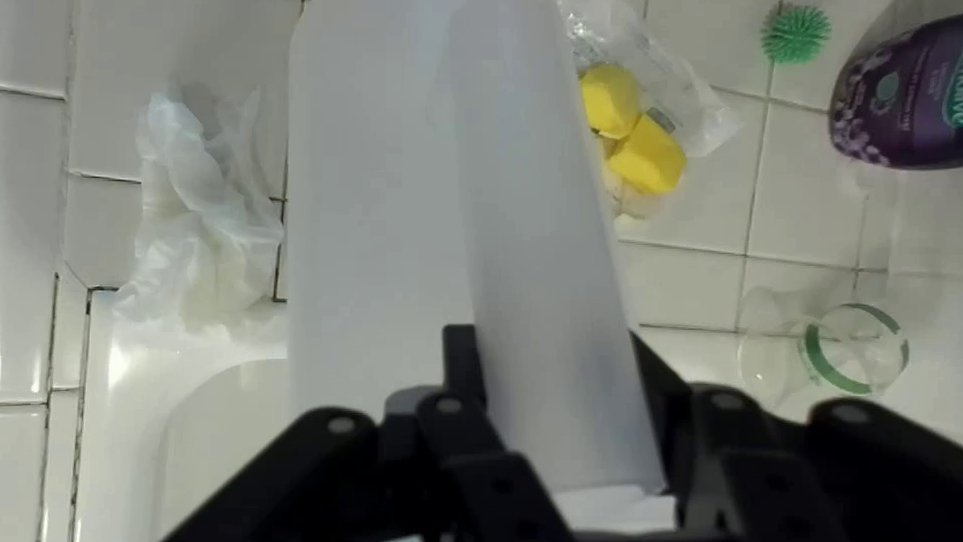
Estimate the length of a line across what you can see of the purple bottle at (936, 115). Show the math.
True size ≈ 10.0 cm
Edges: (936, 21), (936, 168)
Size in pixels = 168 - 21 = 147 px
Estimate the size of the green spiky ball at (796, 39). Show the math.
True size ≈ 3.8 cm
Edges: (796, 6), (796, 63)
Size in pixels = 63 - 6 = 57 px
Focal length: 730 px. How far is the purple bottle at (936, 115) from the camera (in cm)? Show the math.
Depth = focal length * true size / size in pixels = 730 * 10.0 / 147 = 49.7 cm
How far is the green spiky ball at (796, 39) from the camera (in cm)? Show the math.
Depth = focal length * true size / size in pixels = 730 * 3.8 / 57 = 48.7 cm
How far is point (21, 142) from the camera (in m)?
0.362
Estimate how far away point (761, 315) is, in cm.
53.8
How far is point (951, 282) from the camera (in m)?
0.546
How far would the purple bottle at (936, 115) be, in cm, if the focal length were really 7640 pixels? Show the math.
Depth = focal length * true size / size in pixels = 7640 * 10.0 / 147 = 519.7 cm
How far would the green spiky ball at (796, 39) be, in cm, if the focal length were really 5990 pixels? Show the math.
Depth = focal length * true size / size in pixels = 5990 * 3.8 / 57 = 399.3 cm
